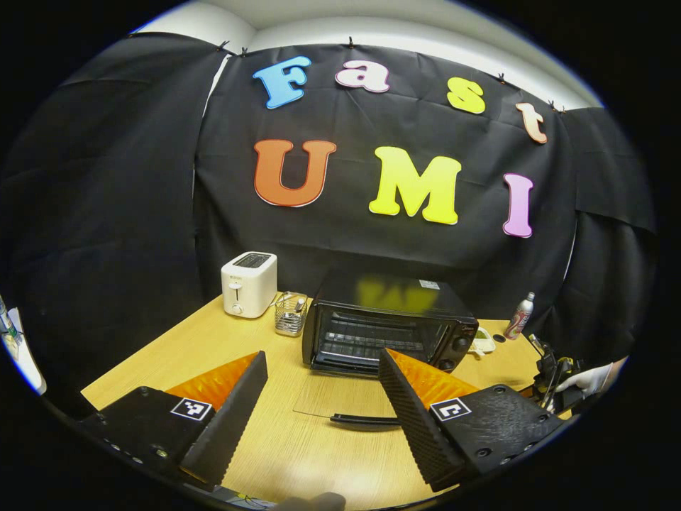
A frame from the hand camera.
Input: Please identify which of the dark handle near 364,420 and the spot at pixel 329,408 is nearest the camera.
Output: the dark handle near 364,420
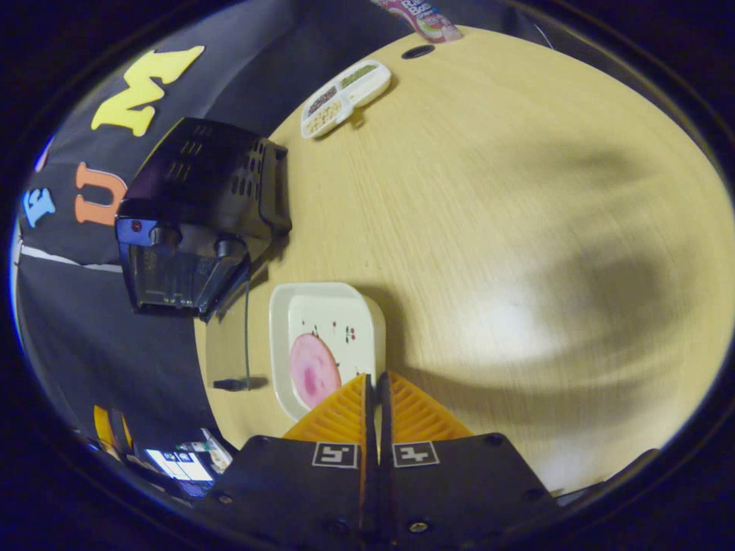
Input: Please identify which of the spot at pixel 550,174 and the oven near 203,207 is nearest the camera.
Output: the spot at pixel 550,174
